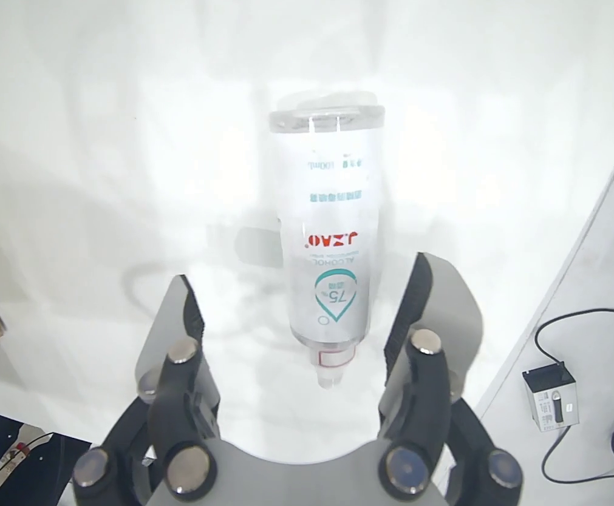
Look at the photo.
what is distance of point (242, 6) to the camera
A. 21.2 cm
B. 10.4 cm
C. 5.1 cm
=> B. 10.4 cm
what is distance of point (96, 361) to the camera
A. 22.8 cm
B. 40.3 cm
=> A. 22.8 cm
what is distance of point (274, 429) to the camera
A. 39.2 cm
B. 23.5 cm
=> B. 23.5 cm
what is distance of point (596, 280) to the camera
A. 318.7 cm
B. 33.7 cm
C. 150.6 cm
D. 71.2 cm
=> D. 71.2 cm
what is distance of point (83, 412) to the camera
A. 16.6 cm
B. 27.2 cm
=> B. 27.2 cm
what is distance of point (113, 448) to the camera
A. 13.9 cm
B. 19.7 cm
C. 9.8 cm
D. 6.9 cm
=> D. 6.9 cm
